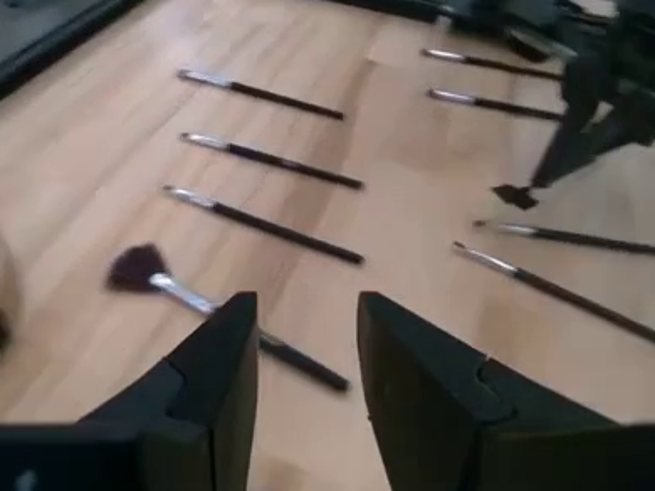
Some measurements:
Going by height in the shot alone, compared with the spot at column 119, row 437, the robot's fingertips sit higher.
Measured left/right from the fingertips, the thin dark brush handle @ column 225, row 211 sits 3 cm to the left.
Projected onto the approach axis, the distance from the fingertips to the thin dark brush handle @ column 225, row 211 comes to 24 cm.
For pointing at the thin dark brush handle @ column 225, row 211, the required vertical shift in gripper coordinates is down.
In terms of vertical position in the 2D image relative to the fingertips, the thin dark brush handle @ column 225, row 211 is further up.
